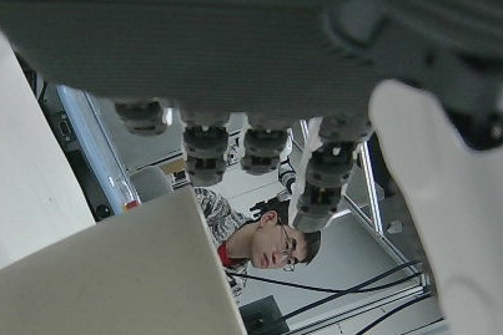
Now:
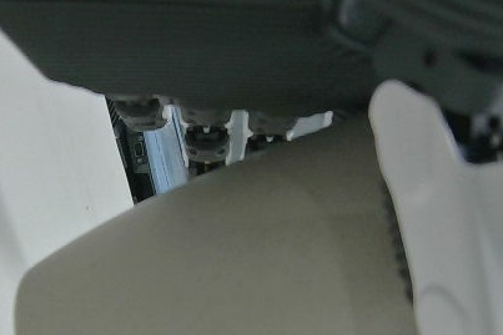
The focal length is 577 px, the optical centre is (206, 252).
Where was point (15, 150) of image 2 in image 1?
out of view
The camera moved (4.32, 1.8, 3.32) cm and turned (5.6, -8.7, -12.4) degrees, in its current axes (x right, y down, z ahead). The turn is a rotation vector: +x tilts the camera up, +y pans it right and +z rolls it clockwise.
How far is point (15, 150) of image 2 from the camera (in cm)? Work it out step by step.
Same point in image 1: out of view, so can't triangulate
Depth ~ 32.6 cm
